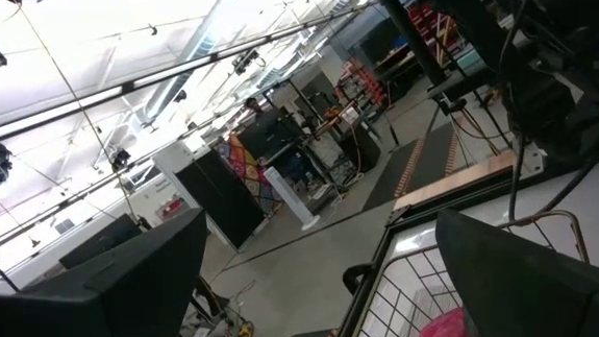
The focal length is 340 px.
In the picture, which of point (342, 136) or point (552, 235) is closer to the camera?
point (552, 235)

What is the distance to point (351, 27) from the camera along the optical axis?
463.4cm

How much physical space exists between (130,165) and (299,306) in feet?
10.145

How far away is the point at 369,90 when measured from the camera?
181.32 inches

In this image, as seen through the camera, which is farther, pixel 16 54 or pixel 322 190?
pixel 322 190

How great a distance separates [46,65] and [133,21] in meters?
0.951

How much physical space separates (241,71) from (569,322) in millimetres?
4869

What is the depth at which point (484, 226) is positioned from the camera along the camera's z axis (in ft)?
0.294

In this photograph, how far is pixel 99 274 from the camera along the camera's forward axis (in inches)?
2.46

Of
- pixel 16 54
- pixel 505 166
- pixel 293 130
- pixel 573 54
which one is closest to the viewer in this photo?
pixel 573 54

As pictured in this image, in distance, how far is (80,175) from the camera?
424.0 cm

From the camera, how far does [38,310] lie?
4.4 cm

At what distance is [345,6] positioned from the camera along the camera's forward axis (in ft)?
15.333

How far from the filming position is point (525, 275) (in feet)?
0.237

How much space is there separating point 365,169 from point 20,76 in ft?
12.123

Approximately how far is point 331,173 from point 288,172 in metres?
0.558

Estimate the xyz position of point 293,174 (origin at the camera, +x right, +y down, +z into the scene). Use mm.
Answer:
(-82, 80, 4355)

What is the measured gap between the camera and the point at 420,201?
833 millimetres

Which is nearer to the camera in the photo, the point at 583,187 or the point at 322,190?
the point at 583,187

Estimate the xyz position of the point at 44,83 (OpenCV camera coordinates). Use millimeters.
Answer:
(-2552, -843, 3277)

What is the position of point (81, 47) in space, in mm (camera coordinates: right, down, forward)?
(-2152, -1194, 3247)

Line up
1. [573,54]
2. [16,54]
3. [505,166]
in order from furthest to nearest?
[16,54] → [505,166] → [573,54]

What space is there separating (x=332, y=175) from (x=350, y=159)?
309 mm
